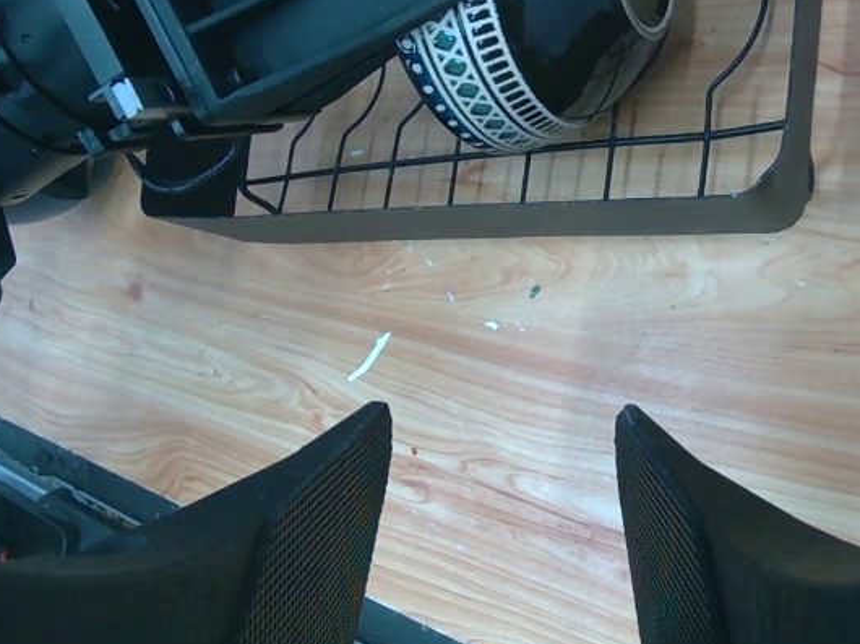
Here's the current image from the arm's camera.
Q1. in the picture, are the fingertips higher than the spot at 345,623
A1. yes

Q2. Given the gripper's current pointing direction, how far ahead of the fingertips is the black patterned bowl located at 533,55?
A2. roughly 0.111 metres

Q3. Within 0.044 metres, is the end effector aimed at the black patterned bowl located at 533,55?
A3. yes

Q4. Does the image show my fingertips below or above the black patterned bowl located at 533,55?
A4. below

